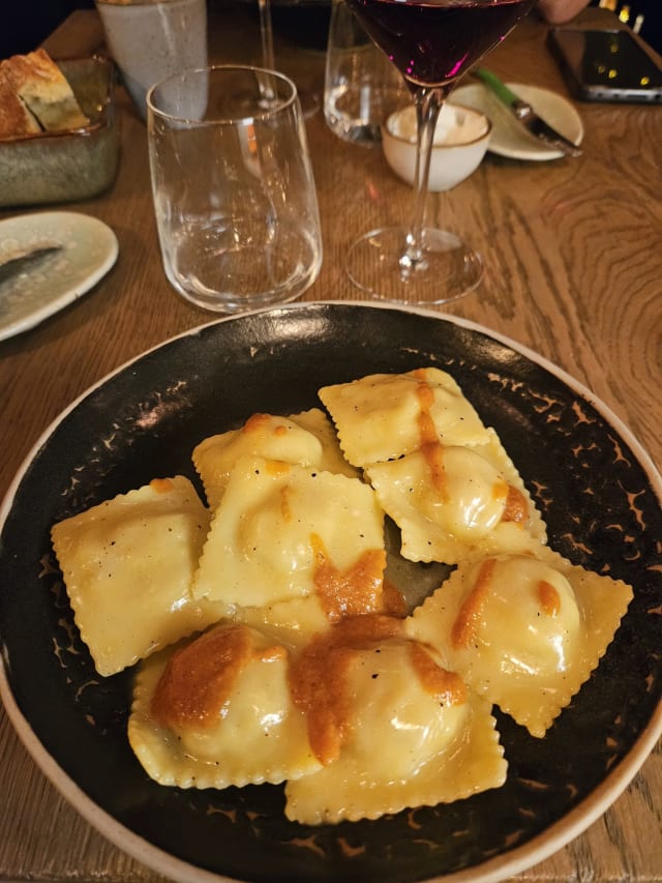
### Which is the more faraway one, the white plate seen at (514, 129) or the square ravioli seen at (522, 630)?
The white plate

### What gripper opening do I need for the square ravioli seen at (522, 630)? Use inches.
2.8 inches

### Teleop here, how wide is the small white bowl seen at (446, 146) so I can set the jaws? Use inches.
2.6 inches

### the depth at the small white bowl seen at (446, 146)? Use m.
0.537 metres

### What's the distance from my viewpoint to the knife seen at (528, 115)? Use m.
0.608 metres

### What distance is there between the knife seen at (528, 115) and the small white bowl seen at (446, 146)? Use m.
0.106 metres

